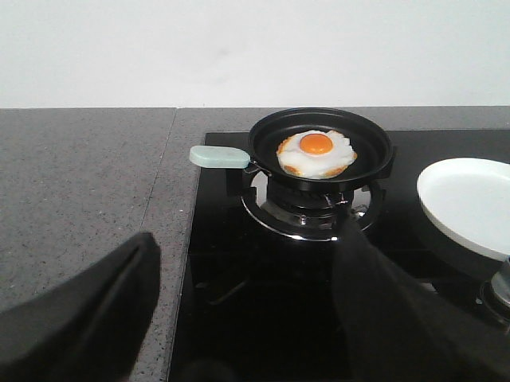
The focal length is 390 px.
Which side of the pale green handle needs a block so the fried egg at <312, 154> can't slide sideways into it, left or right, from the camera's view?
right
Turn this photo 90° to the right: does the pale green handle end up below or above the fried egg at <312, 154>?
above
